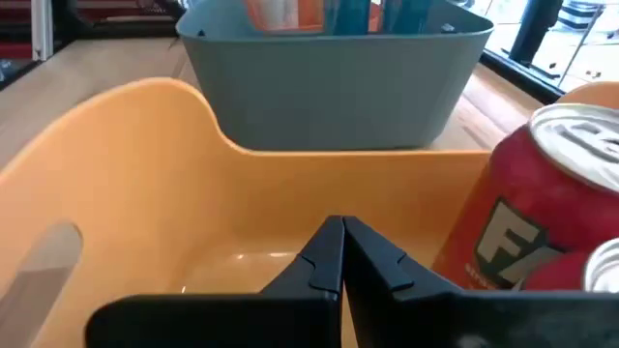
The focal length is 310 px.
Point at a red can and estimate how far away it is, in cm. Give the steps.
Location: (540, 213)
Endpoints: (525, 125), (525, 275)
Span in the image = 275 - 125 = 150 px
True span ≈ 5.5 cm
Depth = focal length × true span / span in the image = 310 × 5.5 / 150 = 11.4 cm
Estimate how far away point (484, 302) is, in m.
0.034
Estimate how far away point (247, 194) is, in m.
0.195
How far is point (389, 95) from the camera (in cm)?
27.5
